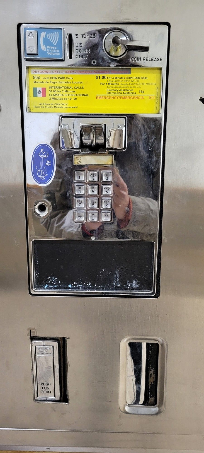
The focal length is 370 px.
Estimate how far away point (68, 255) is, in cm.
52.5
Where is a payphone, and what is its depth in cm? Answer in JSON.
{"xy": [95, 157], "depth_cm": 49.0}
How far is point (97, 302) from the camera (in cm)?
53.2
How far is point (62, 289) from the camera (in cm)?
53.3
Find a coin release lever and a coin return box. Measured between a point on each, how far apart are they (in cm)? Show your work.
Coin release lever: at (122, 44), depth ≈ 46.3 cm
Coin return box: at (49, 369), depth ≈ 55.2 cm
Difference across the image ≈ 45.4 cm
Depth difference = 55.2 - 46.3 = 8.9 cm
Total distance = √(difference across the image² + depth difference²) = √(45.4² + 8.9²) = 46.3 cm
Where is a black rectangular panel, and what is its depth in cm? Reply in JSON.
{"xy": [93, 266], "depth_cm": 52.7}
